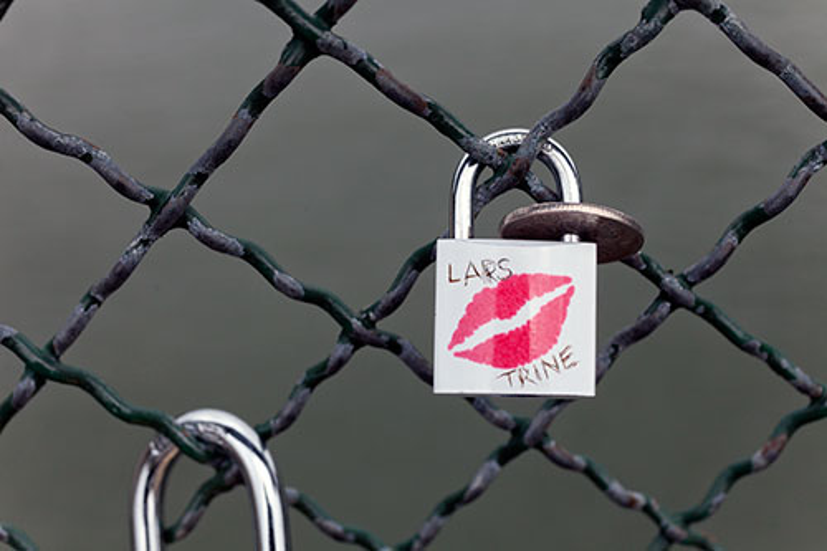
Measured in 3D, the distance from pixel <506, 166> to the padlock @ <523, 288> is 44 mm.
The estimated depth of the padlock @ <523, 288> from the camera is 293 mm.
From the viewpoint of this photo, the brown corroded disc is 292 mm away.
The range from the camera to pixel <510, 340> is 292 mm.
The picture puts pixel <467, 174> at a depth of 318 mm.
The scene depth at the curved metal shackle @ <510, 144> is 329 mm.
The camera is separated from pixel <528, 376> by 289 mm.
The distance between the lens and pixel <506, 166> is 324 mm.
